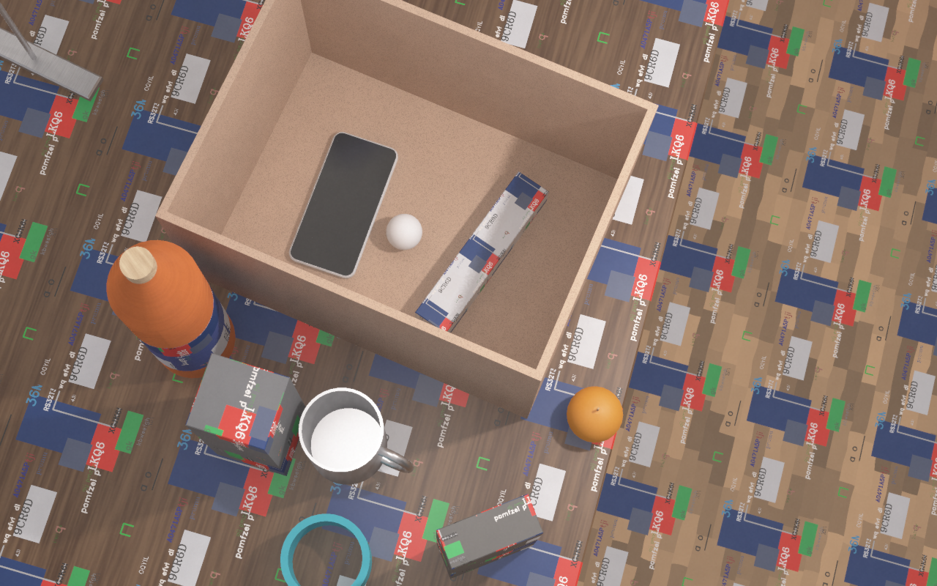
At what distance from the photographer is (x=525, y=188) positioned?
157.8 centimetres

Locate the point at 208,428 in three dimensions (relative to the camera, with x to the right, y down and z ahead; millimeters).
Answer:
(-243, 126, 1343)

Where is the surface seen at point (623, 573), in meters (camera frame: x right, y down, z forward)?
(0.240, 0.435, 2.228)

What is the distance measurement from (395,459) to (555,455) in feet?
0.637

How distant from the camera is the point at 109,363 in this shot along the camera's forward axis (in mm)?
1560

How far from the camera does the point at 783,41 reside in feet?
8.047

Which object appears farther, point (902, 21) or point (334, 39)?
point (902, 21)

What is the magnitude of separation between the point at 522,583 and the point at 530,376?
28.3 cm

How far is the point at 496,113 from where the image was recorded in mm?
1588

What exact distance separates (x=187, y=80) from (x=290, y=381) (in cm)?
45.3

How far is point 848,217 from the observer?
7.801 ft

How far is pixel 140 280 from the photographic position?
1268mm

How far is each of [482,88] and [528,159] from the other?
0.398 ft

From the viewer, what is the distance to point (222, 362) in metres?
1.358

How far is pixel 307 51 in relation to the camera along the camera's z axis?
1.632 metres

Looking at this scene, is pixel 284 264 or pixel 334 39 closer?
pixel 284 264

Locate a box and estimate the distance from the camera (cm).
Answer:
(247, 414), 134.7 cm

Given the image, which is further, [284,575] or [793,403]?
[793,403]
